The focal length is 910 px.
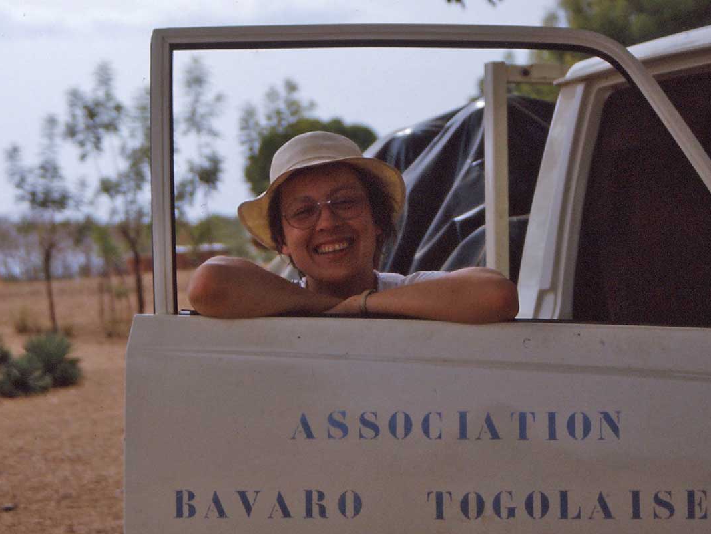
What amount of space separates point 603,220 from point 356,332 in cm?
121

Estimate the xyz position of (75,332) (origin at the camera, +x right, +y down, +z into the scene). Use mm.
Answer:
(-4685, 1096, 15323)

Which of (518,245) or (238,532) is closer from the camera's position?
(238,532)

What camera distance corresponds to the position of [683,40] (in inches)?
95.2

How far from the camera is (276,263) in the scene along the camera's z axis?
12.2 ft

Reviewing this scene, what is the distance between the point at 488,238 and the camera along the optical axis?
8.35 ft

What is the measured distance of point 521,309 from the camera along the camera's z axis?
266 centimetres

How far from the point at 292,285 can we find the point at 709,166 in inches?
34.4

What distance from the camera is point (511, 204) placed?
10.7 feet

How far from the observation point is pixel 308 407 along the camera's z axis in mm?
1731

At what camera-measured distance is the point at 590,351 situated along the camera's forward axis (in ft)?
5.79

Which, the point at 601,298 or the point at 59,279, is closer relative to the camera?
the point at 601,298

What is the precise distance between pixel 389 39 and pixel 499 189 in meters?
0.78

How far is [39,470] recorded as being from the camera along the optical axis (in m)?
6.68

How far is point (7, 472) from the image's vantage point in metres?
6.67

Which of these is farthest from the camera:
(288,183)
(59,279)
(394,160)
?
(59,279)

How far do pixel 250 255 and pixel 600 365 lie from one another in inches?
378

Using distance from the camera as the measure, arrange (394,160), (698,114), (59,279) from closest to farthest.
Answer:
(698,114) < (394,160) < (59,279)

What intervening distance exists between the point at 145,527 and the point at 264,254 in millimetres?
7242

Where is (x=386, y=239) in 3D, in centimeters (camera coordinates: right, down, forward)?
(9, -8, 259)

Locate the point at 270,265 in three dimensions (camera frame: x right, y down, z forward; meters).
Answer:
(-0.35, -0.01, 3.79)

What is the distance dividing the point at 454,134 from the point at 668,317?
1328 millimetres

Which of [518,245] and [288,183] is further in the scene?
[518,245]
